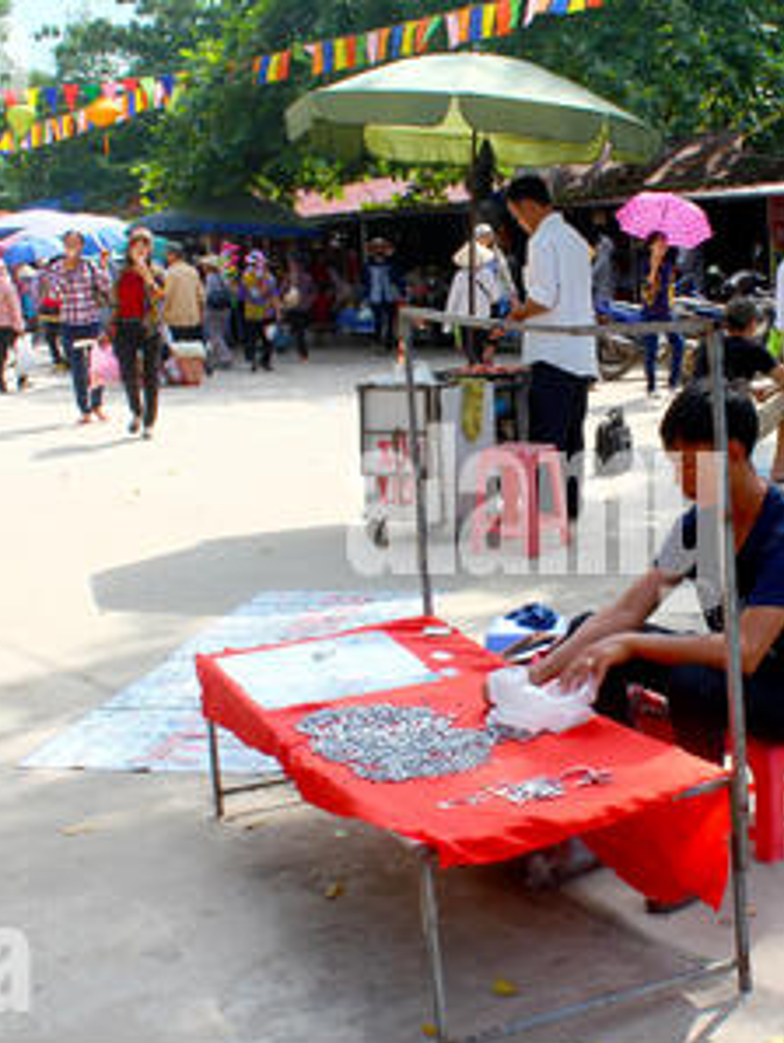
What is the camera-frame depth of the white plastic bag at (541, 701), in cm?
341.2
